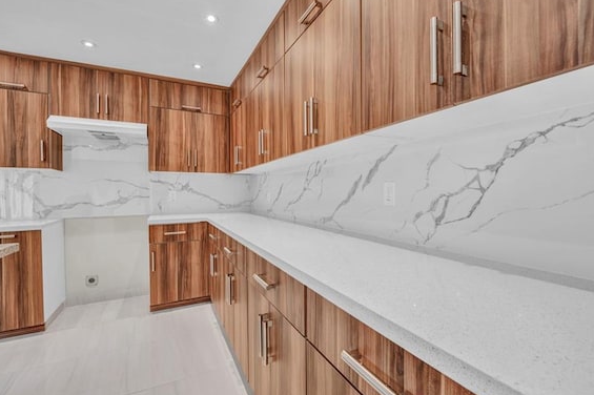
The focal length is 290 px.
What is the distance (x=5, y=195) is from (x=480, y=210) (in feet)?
12.3

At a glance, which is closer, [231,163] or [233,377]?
[233,377]

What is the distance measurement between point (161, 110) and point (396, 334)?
10.4 feet

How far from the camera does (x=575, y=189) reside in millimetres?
778

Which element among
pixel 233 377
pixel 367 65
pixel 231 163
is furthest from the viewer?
pixel 231 163

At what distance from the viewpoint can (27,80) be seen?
2.60 metres

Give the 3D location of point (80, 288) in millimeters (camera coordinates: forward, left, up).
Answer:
(3101, 2197, -924)

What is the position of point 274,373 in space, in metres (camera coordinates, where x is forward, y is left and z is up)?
(1.21, 0.09, -0.71)

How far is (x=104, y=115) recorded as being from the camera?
2.83 meters

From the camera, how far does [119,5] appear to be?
6.12 feet

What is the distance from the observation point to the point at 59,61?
2.67 m

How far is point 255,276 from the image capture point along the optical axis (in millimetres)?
1379

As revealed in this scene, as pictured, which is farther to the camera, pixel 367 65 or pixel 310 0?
pixel 310 0

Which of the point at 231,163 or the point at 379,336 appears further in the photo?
the point at 231,163

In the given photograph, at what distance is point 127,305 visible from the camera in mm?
3083

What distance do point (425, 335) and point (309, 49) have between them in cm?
144

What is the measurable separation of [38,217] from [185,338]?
1921 mm

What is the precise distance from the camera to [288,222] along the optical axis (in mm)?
2464

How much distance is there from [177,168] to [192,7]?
1650 mm

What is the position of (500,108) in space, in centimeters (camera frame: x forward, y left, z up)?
(80, -58, 25)

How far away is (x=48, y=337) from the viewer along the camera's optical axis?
2437mm

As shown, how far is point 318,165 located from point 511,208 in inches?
50.7

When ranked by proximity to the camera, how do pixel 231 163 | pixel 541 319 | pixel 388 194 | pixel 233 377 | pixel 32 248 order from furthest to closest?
pixel 231 163, pixel 32 248, pixel 233 377, pixel 388 194, pixel 541 319
